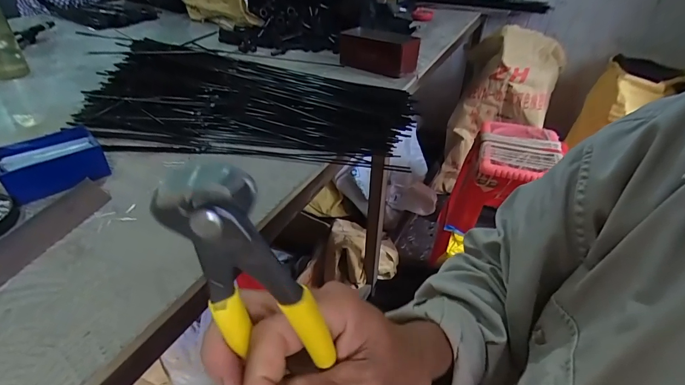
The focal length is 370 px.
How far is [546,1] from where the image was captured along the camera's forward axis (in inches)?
53.01

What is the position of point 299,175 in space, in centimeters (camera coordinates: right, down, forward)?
(-6.1, -2.4, 52.0)

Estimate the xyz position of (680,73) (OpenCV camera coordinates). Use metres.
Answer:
(1.212, -0.430, 1.326)

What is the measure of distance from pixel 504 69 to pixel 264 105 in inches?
41.29

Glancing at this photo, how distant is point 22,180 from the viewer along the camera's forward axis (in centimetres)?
44.9

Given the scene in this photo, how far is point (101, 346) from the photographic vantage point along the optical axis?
30.6 cm

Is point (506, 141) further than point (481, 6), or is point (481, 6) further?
point (481, 6)

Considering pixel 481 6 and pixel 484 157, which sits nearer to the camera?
pixel 484 157

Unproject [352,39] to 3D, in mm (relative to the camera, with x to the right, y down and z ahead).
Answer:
(24, -357, 855)

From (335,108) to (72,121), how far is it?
0.473 meters

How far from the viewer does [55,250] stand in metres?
0.395

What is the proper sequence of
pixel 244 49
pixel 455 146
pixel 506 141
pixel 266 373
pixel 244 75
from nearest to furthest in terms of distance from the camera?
pixel 266 373, pixel 244 75, pixel 244 49, pixel 506 141, pixel 455 146

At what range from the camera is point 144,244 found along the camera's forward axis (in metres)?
0.400

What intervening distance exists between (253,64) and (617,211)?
25.42 inches

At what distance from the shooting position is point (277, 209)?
1.531 feet

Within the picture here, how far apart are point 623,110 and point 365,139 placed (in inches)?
43.43

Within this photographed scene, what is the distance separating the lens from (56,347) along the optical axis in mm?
305

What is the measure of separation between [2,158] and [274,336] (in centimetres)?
52.5

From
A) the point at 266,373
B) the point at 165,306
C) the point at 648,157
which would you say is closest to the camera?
the point at 266,373

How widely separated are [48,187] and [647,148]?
23.83 inches

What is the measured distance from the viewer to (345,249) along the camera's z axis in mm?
1098

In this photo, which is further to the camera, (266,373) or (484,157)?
(484,157)

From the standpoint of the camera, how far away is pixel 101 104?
2.129 feet
